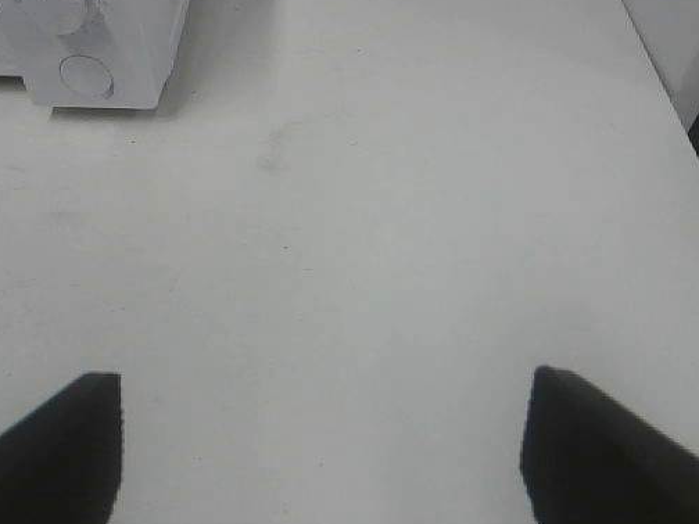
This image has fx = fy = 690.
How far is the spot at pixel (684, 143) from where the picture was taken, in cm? Approximately 53.3 centimetres.
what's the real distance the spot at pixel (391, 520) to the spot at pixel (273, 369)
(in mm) Approximately 104 millimetres.
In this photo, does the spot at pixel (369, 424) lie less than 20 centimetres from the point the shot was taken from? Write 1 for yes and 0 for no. 0
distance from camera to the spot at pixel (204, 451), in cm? Approximately 36.8 centimetres.
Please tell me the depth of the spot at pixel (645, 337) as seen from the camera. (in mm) Approximately 424 millimetres.
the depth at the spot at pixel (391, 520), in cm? Approximately 35.0 centimetres.
